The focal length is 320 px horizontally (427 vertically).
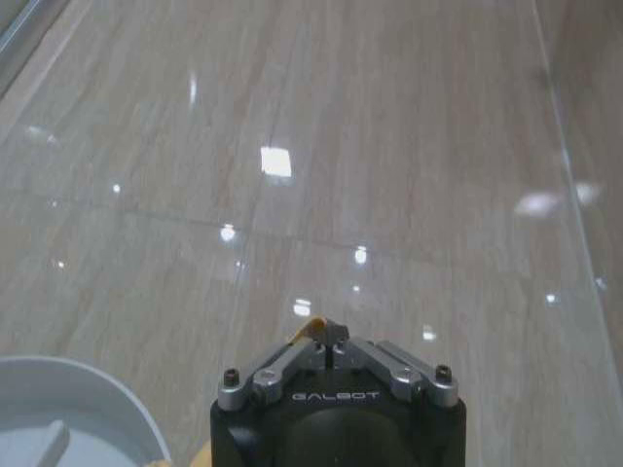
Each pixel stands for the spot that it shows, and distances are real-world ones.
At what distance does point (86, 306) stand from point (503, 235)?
2.400ft

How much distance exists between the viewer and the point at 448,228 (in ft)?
1.861

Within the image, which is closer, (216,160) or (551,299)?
(551,299)

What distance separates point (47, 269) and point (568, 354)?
0.875 m

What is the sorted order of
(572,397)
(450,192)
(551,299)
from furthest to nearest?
(450,192) → (551,299) → (572,397)

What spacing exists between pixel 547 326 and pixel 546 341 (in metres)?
0.021

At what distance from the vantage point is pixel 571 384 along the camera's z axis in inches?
18.15

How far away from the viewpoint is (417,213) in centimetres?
58.0

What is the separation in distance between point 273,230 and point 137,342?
0.261 metres

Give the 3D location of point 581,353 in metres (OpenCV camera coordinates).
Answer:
(0.410, 0.135, 0.478)

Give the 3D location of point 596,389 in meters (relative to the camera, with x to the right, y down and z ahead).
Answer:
(0.415, 0.170, 0.459)

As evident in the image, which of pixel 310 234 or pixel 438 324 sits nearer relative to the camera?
pixel 438 324

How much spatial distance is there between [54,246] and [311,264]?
0.473m

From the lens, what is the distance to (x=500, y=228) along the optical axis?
1.846 ft

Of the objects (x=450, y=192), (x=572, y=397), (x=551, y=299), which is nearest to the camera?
(x=572, y=397)

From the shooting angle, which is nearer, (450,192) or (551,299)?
(551,299)

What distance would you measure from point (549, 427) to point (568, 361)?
0.285 ft

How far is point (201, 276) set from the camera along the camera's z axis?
1.781 feet

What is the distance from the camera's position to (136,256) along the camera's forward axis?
0.560m

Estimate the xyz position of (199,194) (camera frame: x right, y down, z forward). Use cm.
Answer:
(-22.5, -6.2, 60.6)

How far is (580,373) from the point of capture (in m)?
0.467

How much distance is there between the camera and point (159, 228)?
579 millimetres

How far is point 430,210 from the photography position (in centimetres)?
58.2
